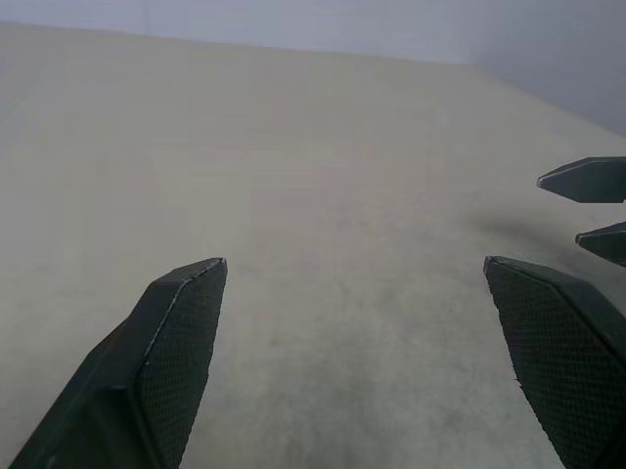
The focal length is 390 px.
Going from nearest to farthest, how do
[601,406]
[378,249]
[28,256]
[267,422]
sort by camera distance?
[601,406] < [267,422] < [28,256] < [378,249]

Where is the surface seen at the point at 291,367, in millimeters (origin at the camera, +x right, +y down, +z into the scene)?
(-10, 60, 174)

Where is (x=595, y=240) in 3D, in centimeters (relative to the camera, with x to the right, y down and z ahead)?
(13.2, 0.2, 17.9)

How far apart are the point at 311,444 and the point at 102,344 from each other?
0.365 feet

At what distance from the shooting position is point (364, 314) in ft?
0.68

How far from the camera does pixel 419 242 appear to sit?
10.35 inches

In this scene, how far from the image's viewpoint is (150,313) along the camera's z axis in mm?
68

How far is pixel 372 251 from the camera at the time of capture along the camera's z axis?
24.9 centimetres

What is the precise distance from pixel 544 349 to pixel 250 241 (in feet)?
0.59

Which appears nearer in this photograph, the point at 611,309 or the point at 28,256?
the point at 611,309

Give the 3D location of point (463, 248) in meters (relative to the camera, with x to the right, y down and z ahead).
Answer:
(0.103, 0.009, 0.264)

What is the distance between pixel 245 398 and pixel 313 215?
0.457ft

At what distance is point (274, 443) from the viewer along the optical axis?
14.7 cm

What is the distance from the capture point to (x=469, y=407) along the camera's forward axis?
16.9cm

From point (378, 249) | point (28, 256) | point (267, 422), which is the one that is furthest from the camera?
point (378, 249)

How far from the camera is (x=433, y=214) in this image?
0.959 ft

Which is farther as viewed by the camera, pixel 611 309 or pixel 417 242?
pixel 417 242

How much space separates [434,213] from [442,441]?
0.577ft

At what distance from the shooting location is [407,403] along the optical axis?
0.549ft

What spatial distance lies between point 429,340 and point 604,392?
14.0cm

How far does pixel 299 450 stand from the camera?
0.15m

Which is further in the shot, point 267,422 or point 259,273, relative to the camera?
point 259,273

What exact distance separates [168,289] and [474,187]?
0.32 meters
